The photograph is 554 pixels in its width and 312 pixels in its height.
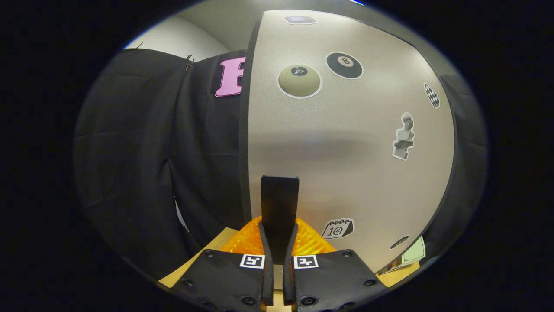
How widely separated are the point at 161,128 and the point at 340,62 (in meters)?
0.936

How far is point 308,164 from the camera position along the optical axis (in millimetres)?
121

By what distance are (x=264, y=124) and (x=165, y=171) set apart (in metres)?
0.815

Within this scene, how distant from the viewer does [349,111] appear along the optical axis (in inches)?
4.24

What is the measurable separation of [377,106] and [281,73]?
10.1 cm

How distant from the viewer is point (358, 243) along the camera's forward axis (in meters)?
0.135

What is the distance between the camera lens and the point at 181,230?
2.061ft

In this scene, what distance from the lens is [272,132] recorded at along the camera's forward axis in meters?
0.119

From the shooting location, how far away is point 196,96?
642mm

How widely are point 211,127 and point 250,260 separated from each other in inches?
23.88

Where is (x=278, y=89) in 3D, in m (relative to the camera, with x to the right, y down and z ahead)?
(0.001, -0.072, 0.111)

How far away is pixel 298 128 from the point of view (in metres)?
0.116

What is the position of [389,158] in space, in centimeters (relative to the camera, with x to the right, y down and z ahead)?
(11.7, -0.1, 11.1)

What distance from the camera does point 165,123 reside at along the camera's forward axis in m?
0.615

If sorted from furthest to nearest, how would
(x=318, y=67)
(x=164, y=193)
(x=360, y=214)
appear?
(x=164, y=193) → (x=360, y=214) → (x=318, y=67)

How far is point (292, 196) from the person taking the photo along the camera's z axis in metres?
0.096

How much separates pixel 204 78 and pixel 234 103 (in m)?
0.414

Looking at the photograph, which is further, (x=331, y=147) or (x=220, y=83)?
(x=220, y=83)

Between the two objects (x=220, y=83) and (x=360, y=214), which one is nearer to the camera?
(x=360, y=214)

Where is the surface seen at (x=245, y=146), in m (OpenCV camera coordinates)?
(-0.030, -0.013, 0.122)

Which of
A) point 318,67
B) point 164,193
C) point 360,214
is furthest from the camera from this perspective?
point 164,193

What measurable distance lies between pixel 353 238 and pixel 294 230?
0.108m

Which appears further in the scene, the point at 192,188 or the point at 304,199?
the point at 192,188
